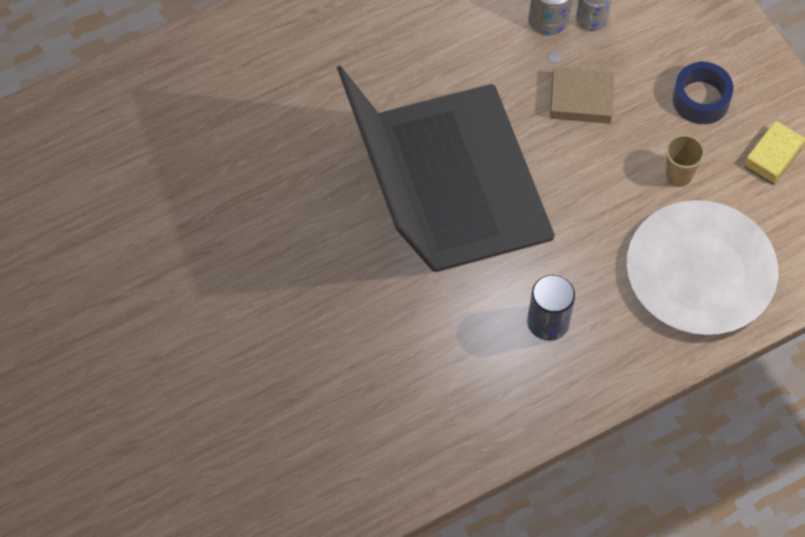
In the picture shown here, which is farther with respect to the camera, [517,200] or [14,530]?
[517,200]

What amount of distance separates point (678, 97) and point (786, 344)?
0.919 m

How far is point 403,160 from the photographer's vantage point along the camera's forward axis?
4.468 m

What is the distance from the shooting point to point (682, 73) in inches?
178.39

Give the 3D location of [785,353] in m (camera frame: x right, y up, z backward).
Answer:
(0.795, -0.177, -5.237)

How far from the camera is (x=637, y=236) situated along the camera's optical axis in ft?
14.439

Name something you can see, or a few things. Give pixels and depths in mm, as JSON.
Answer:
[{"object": "laptop", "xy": [452, 175], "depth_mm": 4456}, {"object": "can", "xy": [551, 307], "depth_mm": 4230}]

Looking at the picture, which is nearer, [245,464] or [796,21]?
[245,464]

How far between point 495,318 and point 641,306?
0.835 ft

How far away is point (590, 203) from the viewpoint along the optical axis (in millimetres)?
4454

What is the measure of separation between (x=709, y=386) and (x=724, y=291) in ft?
2.784

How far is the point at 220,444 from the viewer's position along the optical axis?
4.212 meters

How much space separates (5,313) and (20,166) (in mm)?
291

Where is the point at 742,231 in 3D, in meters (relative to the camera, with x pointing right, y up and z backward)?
(0.596, 0.065, -4.421)

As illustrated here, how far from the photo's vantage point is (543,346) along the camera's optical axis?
14.165 ft

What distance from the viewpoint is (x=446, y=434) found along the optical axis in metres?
4.235

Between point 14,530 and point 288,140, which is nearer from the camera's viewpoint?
point 14,530

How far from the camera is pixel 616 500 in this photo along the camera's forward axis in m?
5.069
